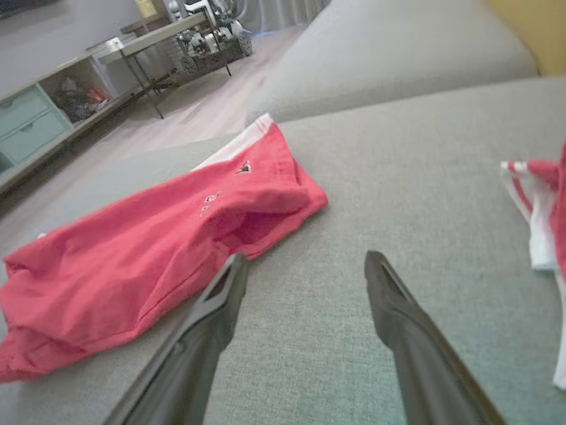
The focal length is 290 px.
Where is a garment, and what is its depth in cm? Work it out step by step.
Pixel: (102, 275)
Edge pixels: (7, 330), (303, 171)
Apparent size = √((303 - 7)² + (330 - 171)²) = 336 px
Physical size ≈ 24.9 cm
Depth = focal length · physical size / apparent size = 290 · 24.9 / 336 = 21.5 cm
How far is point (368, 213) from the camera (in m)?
0.221
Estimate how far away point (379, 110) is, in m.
0.343
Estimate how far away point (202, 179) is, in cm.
28.8
